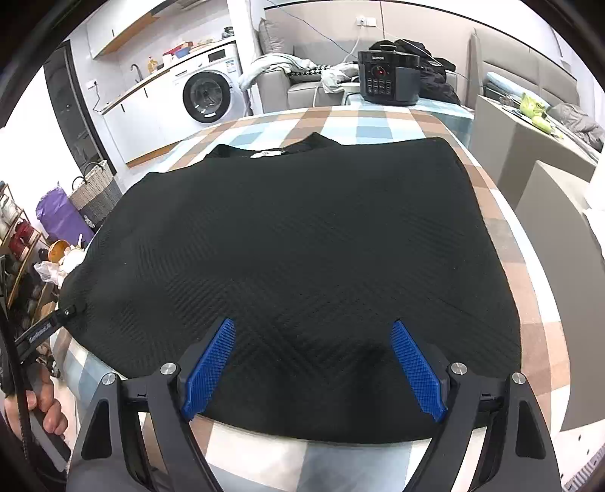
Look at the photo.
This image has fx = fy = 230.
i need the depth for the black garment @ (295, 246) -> Roughly 18.7 centimeters from the viewpoint.
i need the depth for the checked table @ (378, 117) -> Roughly 42.6 centimeters from the viewpoint.
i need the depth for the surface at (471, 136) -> Roughly 68.1 centimeters from the viewpoint.
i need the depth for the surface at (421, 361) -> Roughly 7.7 centimeters from the viewpoint.
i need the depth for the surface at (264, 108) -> Roughly 136.0 centimeters from the viewpoint.
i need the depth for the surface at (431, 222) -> Roughly 17.6 centimeters from the viewpoint.
